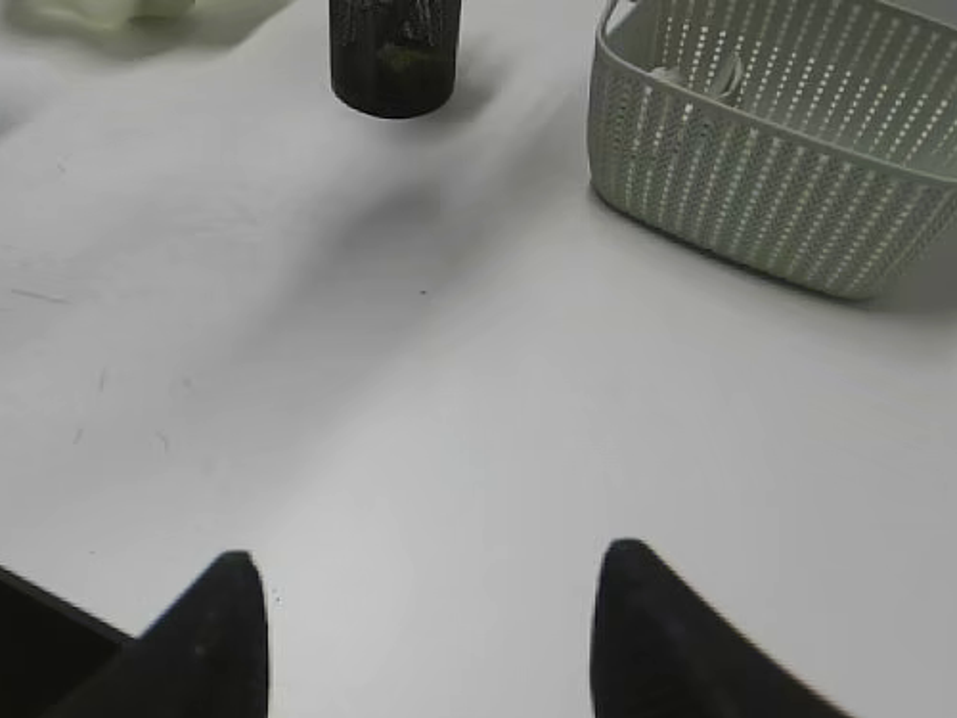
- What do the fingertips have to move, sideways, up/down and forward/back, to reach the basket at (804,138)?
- To land the fingertips on the basket at (804,138), translate the gripper 17.3 cm to the right, 1.4 cm up and 33.6 cm forward.
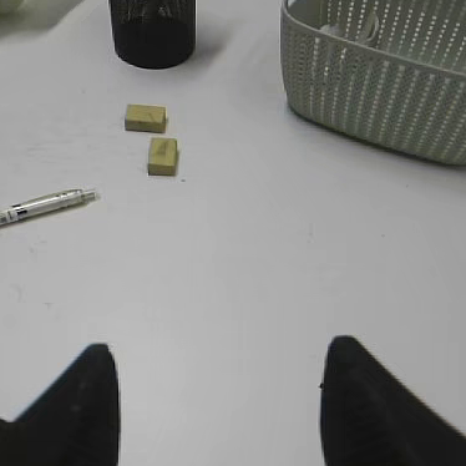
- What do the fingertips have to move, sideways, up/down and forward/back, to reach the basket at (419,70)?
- To land the fingertips on the basket at (419,70), translate the gripper 14.5 cm to the right, 1.5 cm up and 34.7 cm forward.
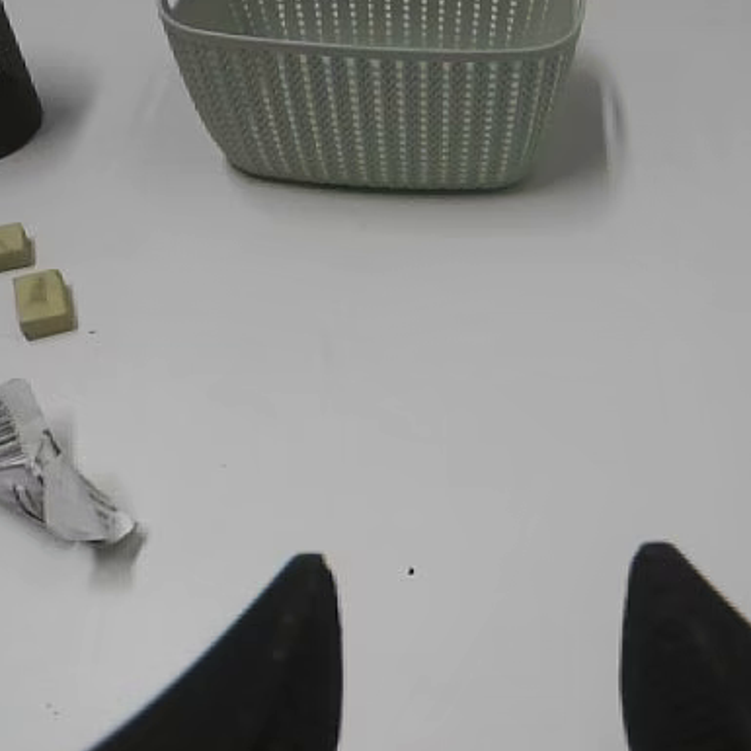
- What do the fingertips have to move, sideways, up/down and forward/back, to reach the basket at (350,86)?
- To land the fingertips on the basket at (350,86), translate the gripper 5.7 cm to the left, 2.9 cm up and 37.7 cm forward.
